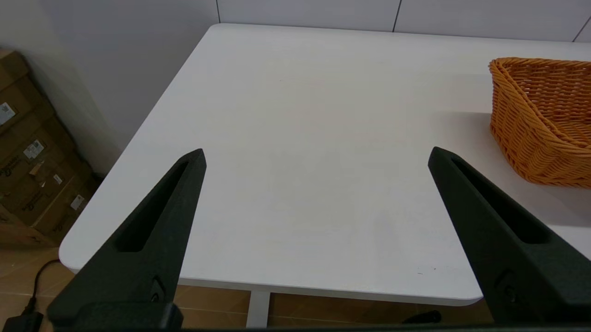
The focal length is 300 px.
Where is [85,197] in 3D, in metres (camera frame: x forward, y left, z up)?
(1.190, 0.867, -0.109)

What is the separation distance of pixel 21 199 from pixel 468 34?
4.409ft

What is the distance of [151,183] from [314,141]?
0.209 metres

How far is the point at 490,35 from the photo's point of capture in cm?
67.7

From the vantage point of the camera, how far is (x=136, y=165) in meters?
0.361

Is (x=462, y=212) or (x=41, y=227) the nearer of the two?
(x=462, y=212)

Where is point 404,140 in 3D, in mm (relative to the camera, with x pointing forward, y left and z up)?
(417, -146, 42)

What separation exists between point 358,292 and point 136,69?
832 millimetres

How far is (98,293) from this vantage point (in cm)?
6.3

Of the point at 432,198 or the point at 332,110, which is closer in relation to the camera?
the point at 432,198

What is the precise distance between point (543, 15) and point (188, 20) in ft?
2.596

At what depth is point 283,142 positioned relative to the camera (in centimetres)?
40.3

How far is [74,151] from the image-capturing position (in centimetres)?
111.1

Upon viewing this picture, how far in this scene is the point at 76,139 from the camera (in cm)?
105.7

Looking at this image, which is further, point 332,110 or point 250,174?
point 332,110

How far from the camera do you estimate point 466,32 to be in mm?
674

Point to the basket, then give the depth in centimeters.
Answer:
(539, 120), 31.2 centimeters

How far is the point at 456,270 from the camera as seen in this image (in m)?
0.287
